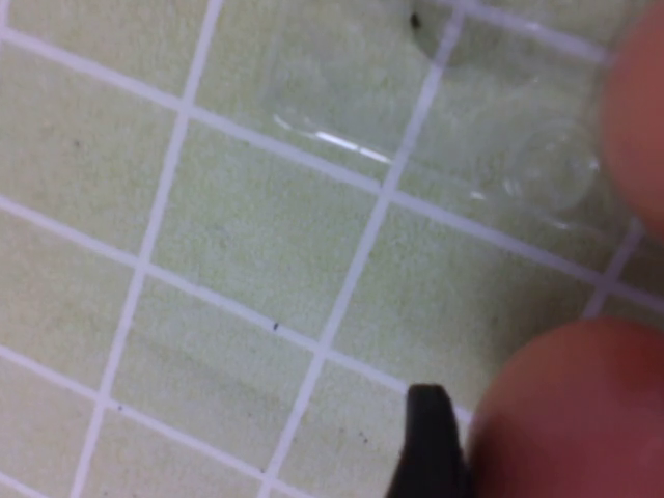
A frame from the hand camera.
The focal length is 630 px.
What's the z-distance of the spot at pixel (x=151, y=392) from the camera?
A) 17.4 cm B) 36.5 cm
A)
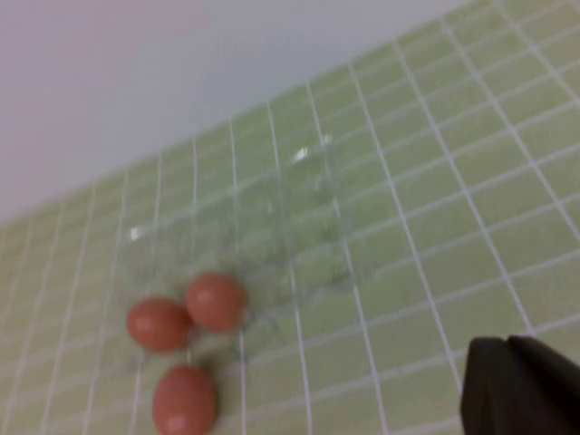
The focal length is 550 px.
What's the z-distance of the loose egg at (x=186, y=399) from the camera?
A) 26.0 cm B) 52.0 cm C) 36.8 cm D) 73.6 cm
C)
